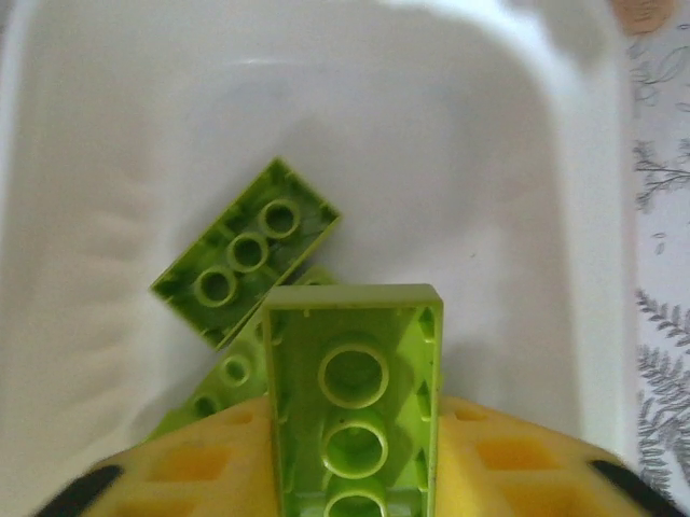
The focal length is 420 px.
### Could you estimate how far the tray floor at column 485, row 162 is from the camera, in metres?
About 0.171m.

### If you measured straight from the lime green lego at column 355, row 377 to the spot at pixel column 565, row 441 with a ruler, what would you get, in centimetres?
Approximately 3.8cm.

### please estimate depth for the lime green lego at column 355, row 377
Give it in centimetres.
Roughly 8.3cm.

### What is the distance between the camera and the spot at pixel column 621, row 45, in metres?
Roughly 0.114m from the viewpoint.

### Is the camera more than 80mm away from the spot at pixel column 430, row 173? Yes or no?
yes

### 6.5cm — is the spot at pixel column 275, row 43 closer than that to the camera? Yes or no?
no

